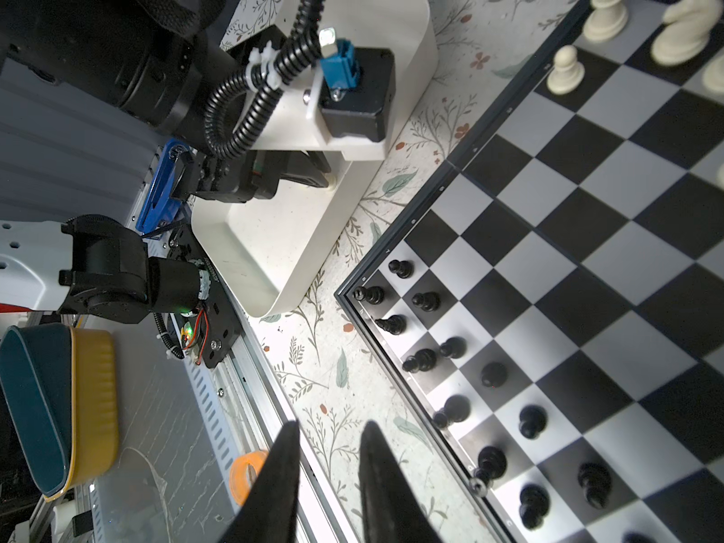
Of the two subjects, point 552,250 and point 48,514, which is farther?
point 48,514

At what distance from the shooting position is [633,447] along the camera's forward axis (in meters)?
0.152

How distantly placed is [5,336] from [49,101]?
35.4 cm

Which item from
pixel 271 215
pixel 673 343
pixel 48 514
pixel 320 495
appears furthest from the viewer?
pixel 48 514

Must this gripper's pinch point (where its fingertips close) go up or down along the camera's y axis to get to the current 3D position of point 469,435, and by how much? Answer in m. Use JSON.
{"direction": "down", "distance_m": 0.041}

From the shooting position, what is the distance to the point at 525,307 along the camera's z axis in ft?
0.587

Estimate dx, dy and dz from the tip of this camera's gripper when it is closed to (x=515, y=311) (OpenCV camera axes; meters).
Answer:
(0.095, -0.027, 0.086)

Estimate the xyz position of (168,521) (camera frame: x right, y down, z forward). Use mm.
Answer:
(-243, 293, 364)

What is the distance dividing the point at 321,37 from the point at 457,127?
0.460 ft

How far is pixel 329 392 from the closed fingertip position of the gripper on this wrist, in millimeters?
178

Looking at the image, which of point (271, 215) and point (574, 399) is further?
point (271, 215)

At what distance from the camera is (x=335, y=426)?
258mm

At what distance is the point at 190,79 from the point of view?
0.147 metres

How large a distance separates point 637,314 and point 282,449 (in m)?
0.168

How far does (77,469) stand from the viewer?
40.6cm

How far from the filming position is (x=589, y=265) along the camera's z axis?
0.167m

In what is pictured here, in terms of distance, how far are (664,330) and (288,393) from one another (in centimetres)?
26.2

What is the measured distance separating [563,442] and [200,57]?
10.30 inches

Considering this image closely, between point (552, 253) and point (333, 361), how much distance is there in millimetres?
178

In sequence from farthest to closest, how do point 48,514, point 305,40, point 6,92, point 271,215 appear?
point 48,514 > point 6,92 > point 271,215 > point 305,40

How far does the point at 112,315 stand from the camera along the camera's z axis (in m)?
0.283

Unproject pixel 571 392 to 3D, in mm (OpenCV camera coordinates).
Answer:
(103, 56, 165)

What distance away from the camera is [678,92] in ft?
0.516

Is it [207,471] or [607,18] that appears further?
[207,471]

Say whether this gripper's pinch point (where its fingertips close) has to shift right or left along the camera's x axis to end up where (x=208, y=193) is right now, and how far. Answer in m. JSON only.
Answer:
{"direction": "left", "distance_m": 0.092}

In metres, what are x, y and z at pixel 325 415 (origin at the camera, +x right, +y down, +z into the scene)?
(-0.033, 0.116, 0.265)

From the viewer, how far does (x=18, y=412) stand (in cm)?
46.3
